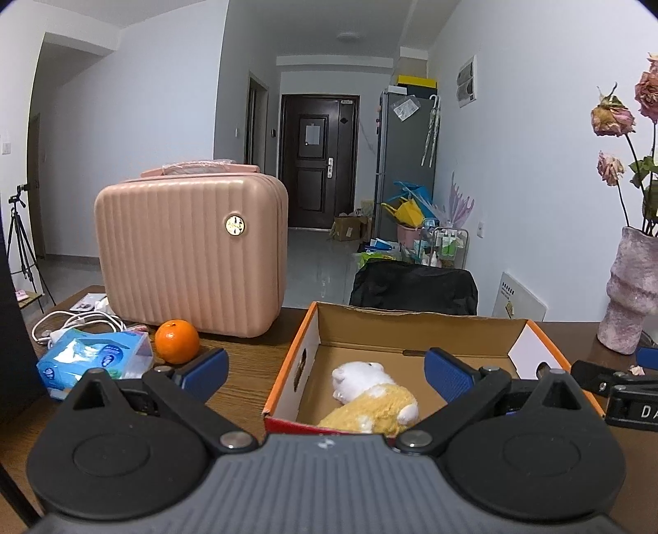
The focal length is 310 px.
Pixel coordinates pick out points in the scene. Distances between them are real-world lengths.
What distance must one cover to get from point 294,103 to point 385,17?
6.983ft

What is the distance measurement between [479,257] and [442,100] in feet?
5.364

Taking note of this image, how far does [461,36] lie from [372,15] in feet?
3.664

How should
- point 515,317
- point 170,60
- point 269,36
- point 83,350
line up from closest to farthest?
point 83,350 → point 515,317 → point 170,60 → point 269,36

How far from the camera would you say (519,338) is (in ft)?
1.291

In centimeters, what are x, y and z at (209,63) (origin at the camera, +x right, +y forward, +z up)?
(-102.3, 205.2, 182.3)

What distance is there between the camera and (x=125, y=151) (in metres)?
2.327

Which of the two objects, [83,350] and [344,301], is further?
[344,301]

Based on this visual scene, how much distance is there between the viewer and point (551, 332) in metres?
0.480

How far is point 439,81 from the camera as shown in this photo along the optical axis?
7.815 ft

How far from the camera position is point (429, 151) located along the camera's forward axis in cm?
263.9

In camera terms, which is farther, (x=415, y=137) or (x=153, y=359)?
(x=415, y=137)

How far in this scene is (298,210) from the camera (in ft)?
15.313

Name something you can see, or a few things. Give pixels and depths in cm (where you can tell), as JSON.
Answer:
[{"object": "open cardboard box", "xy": [317, 328]}, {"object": "blue tissue pack", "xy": [90, 361]}, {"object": "pink suitcase", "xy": [194, 250], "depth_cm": 38.3}]

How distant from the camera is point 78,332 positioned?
0.297 m

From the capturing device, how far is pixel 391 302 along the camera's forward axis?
1.196m

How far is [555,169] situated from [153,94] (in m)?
3.050

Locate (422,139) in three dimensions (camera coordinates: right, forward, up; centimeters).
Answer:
(89.2, 260.1, 127.8)
